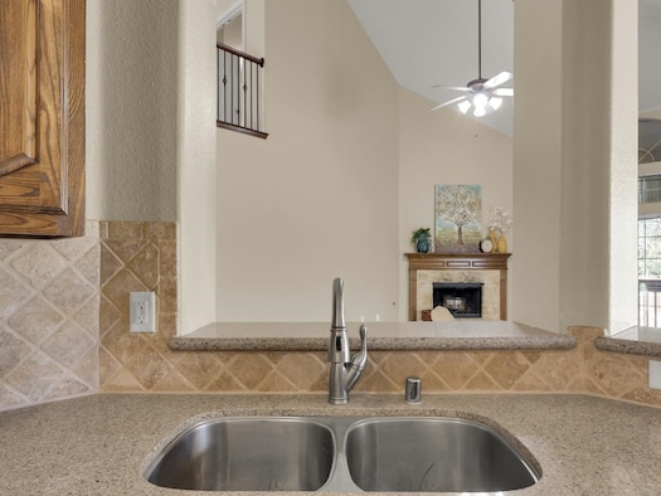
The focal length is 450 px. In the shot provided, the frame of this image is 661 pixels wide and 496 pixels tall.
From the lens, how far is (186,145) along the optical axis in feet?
4.51

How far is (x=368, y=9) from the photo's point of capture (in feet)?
19.6

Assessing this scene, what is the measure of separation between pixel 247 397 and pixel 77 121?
0.81 meters

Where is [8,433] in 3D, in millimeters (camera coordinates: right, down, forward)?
(-724, 418, 990)

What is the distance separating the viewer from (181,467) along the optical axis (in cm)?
104

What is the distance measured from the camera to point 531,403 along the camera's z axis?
120 centimetres

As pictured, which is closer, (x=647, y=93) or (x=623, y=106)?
(x=623, y=106)

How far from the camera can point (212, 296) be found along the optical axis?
1587 millimetres

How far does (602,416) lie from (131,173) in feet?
4.76

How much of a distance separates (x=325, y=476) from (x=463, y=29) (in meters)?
5.28

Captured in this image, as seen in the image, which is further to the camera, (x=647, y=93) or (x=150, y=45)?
(x=647, y=93)

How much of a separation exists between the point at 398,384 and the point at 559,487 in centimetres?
58

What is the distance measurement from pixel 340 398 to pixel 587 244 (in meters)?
0.86

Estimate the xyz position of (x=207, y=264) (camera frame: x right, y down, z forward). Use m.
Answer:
(-0.42, 0.06, 1.52)

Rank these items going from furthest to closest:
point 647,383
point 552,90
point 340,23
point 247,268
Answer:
point 340,23
point 247,268
point 552,90
point 647,383

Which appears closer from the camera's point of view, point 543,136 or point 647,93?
point 543,136

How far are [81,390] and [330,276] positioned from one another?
14.5 ft

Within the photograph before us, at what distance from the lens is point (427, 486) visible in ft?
3.63

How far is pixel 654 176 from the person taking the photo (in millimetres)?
5660

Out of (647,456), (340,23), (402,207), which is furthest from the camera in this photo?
(402,207)

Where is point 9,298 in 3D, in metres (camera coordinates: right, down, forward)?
(-0.83, 0.13, 1.16)

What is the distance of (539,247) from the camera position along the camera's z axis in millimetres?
1423

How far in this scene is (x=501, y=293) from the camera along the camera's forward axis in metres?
6.95
